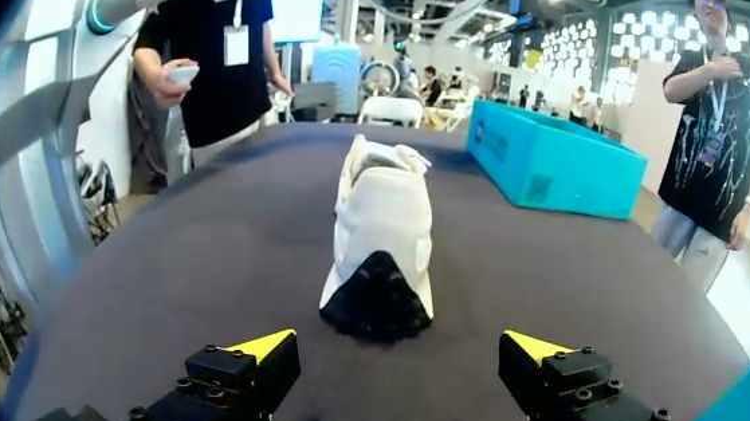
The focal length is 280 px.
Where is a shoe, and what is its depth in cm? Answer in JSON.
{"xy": [383, 233], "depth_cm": 16.8}
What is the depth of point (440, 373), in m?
0.184
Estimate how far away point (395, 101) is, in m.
1.782
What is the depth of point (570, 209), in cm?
44.3
